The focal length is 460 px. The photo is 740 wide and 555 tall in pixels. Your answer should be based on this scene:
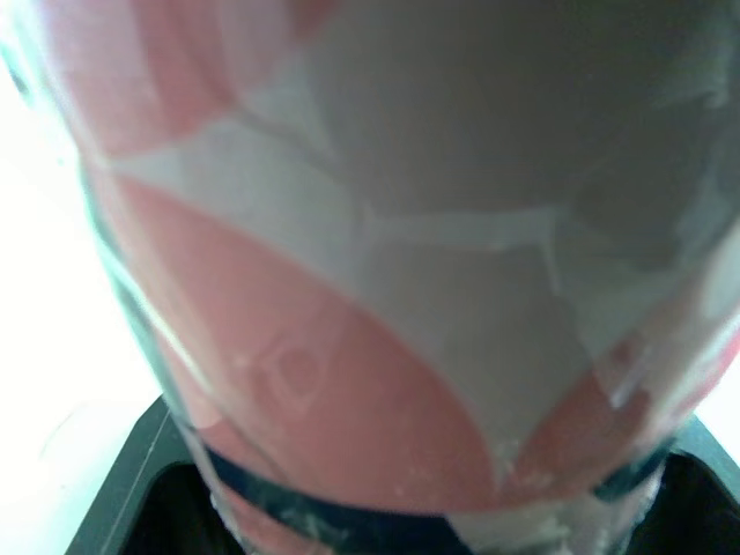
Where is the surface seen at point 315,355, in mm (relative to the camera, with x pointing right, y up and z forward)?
(-6, -9, 50)

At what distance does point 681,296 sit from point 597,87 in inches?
2.21

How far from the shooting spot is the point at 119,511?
56mm

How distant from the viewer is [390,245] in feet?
0.144

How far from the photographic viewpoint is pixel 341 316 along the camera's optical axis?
4.7 cm

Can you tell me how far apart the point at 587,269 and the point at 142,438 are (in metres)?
0.064

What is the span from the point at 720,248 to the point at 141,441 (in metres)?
0.088

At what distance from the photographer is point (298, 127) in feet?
0.134

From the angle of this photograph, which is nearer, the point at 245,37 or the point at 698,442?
the point at 245,37

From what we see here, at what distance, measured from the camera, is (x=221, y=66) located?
0.133ft

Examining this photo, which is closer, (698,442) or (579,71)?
(579,71)

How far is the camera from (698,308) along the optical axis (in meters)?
0.083

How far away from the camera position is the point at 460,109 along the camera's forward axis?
3.9 cm

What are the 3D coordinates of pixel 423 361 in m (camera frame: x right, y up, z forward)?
(0.006, -0.009, 0.049)

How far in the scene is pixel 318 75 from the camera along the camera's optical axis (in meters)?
0.039

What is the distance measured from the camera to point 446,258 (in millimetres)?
44

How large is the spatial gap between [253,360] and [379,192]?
0.080 feet

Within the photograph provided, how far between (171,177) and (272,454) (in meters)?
0.035

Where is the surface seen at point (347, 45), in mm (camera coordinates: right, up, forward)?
(-2, 19, 38)
